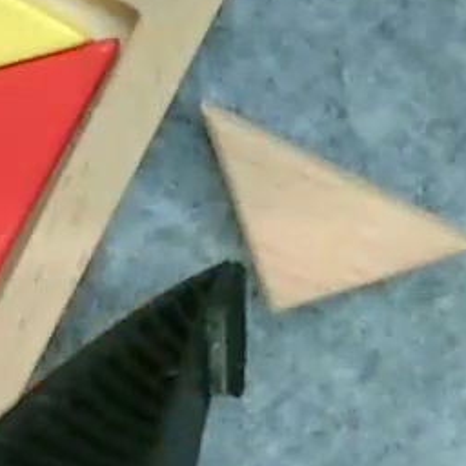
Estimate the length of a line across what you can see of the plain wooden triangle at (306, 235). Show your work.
Real span ≈ 2.4 cm
Edge pixels: (271, 308), (340, 169)
Span in pixels = √((340 − 271)² + (308 − 169)²) = 155 px
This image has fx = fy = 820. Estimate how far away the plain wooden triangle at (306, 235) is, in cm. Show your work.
Distance = focal length × real span / span in pixels = 820 × 2.4 / 155 = 12.7 cm
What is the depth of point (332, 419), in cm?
14.1
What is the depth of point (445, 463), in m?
0.144
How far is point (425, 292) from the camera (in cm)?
13.7
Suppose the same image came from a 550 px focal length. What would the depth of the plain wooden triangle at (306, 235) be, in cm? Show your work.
Distance = focal length × real span / span in pixels = 550 × 2.4 / 155 = 8.5 cm
